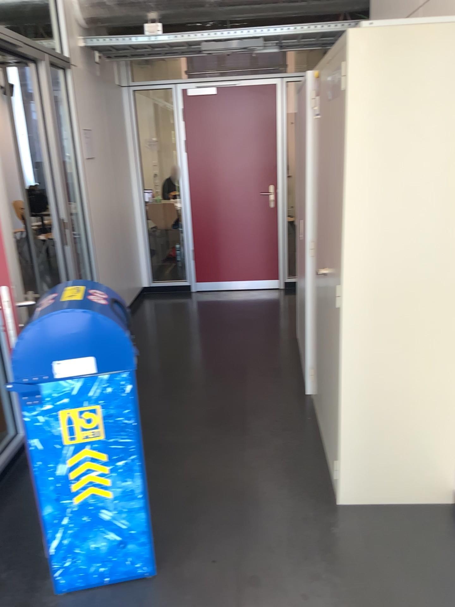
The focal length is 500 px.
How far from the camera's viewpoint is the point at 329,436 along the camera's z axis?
2.33 m

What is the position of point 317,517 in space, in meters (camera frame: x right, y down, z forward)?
(0.38, 0.92, 2.16)

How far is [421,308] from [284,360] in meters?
1.84

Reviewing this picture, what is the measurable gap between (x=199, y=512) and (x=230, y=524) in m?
0.16

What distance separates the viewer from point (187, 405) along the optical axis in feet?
10.3

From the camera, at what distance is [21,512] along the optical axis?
2270 mm

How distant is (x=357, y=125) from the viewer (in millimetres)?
1772

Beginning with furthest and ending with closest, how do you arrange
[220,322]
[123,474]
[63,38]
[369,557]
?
[220,322], [63,38], [369,557], [123,474]

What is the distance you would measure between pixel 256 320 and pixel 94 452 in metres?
2.96

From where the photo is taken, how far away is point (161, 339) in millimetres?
4211

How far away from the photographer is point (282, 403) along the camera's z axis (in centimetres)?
312

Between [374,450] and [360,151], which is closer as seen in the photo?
[360,151]

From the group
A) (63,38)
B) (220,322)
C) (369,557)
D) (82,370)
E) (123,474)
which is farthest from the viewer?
(220,322)

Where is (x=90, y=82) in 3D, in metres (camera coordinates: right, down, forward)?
(-1.11, -1.76, 4.05)

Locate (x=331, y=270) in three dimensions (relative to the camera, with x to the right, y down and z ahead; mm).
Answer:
(427, -130, 2082)

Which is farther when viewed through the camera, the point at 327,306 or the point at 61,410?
the point at 327,306

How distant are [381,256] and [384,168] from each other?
0.32 metres

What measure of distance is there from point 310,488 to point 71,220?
2.48m

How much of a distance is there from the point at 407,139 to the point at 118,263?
11.6 ft

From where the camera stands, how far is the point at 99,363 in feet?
5.36

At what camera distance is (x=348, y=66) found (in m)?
1.73

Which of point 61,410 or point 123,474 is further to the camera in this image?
point 123,474

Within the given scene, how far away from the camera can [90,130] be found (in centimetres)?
401
